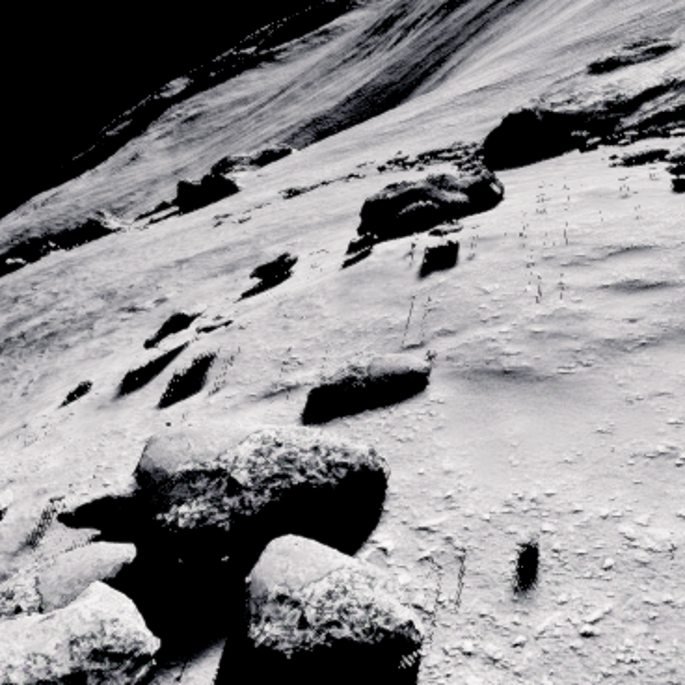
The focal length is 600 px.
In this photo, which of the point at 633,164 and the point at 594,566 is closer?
the point at 594,566

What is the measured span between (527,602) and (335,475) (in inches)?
55.8

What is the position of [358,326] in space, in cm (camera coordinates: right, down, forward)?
(20, -22, 733)

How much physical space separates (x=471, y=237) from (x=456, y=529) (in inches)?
235

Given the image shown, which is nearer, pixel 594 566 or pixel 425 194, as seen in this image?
pixel 594 566

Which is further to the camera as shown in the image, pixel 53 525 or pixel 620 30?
pixel 620 30

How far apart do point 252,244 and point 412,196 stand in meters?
11.3

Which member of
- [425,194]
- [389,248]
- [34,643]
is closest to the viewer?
[34,643]

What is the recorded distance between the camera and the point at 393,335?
22.1ft

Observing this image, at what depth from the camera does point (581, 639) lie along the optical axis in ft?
9.50

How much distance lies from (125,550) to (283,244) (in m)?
16.0

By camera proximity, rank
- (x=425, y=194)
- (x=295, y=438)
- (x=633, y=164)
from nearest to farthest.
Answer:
(x=295, y=438) → (x=425, y=194) → (x=633, y=164)

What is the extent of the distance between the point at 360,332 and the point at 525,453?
332cm

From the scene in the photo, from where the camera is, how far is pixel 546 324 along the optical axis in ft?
18.7

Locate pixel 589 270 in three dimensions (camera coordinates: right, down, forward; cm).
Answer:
(276, -82, 660)

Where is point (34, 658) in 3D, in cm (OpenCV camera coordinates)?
(-142, 145, 285)

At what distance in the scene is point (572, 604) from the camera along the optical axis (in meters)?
3.07

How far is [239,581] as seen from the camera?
3859 millimetres

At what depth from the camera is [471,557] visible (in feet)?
11.5

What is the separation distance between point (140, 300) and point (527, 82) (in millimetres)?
38286

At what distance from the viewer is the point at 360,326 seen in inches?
288

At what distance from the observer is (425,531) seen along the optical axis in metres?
3.79

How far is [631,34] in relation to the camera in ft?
149
